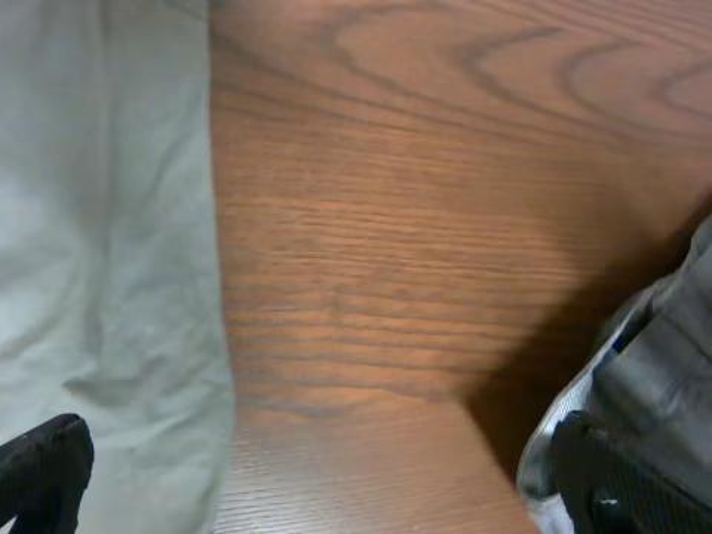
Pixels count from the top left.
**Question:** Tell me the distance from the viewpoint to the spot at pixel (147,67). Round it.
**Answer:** 10 in

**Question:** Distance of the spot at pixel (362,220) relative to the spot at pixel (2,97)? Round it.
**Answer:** 8 in

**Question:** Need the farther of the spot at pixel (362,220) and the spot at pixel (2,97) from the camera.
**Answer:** the spot at pixel (362,220)

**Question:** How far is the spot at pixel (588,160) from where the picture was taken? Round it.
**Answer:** 16 in

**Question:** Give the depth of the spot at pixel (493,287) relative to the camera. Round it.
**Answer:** 14 in

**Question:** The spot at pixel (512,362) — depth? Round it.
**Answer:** 14 in

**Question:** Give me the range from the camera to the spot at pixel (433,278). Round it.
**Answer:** 14 in

